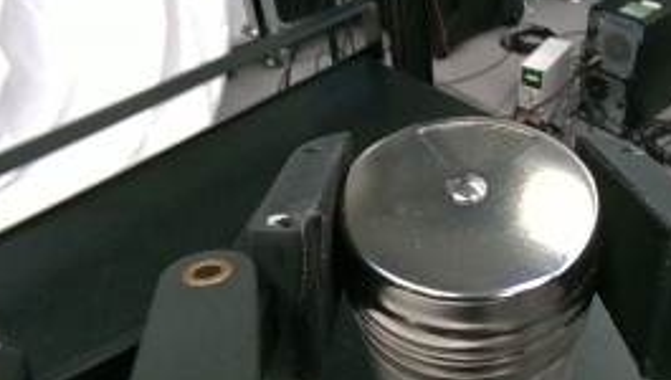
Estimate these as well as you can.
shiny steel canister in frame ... Yes.
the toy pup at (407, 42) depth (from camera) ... Not visible.
